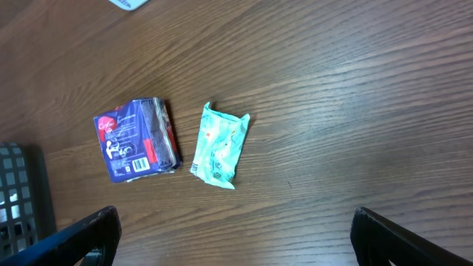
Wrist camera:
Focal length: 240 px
If the wrist camera were aimed at the purple packet near x=134, y=128, which way should it pan to aim at the teal packet near x=224, y=128, right or left?

right

If the camera pans left, will the purple packet near x=134, y=128 drift toward the middle of the frame?

yes

